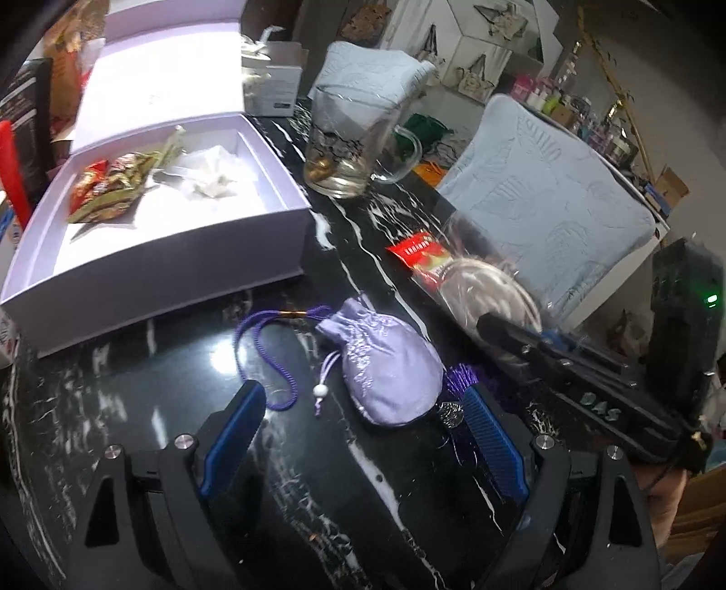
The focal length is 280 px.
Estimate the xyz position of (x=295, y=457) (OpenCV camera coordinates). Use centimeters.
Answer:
(-3.3, 7.6, 12.4)

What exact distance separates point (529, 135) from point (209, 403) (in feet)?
2.21

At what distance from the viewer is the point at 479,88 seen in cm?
167.7

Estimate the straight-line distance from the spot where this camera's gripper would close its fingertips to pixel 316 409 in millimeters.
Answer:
33

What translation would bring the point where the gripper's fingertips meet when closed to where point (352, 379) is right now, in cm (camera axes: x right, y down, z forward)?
(-0.4, 0.2, 0.8)

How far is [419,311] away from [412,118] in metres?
2.04

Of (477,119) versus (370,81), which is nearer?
(370,81)

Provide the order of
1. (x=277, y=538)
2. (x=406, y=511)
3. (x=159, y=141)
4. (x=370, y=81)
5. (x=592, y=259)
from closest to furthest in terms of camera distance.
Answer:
1. (x=277, y=538)
2. (x=406, y=511)
3. (x=159, y=141)
4. (x=592, y=259)
5. (x=370, y=81)

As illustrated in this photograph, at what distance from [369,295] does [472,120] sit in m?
2.17

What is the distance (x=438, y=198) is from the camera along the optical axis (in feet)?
1.15

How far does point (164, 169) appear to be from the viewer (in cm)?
20.4

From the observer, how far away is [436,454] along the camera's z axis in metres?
0.14

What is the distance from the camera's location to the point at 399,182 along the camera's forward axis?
34.5 cm

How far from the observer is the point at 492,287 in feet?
0.53

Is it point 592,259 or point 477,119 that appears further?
point 477,119

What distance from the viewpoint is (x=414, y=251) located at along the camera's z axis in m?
0.24

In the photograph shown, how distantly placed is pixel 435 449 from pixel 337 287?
0.13 m

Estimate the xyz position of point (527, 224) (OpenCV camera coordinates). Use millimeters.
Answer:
(325, -162, 461)

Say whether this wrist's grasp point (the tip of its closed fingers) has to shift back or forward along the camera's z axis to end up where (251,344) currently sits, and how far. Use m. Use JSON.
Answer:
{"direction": "forward", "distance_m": 0.025}

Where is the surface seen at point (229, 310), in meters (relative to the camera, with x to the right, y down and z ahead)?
(-0.084, 0.002, 0.164)

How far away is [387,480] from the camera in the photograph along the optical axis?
12.8 centimetres

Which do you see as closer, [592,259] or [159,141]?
[159,141]

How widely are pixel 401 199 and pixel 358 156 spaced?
0.307ft

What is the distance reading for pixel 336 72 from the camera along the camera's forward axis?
0.62 meters

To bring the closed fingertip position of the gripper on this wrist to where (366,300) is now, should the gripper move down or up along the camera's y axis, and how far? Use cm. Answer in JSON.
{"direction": "up", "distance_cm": 4.0}

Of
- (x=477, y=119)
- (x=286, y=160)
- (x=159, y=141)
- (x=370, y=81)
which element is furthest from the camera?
(x=477, y=119)

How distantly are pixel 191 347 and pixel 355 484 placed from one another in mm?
119
